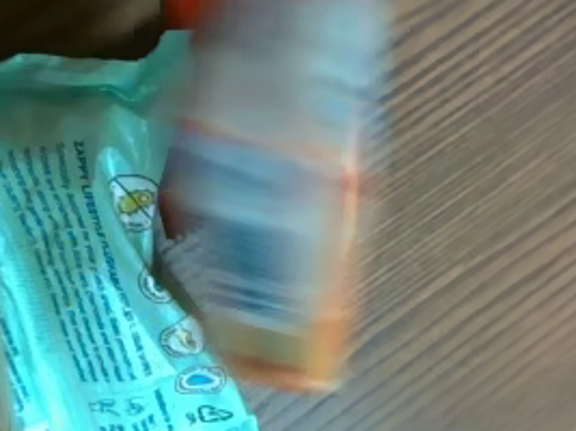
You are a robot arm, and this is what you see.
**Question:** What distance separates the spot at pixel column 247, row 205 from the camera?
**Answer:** Around 4.7 inches

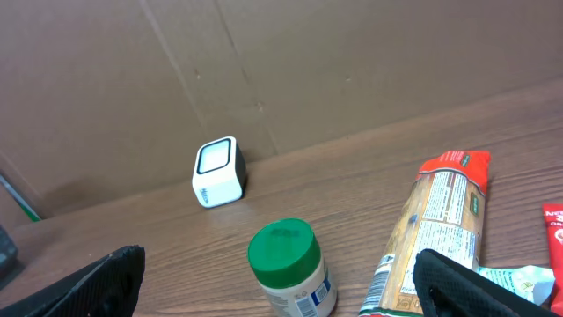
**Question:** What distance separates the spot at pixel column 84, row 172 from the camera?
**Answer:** Around 30.9 inches

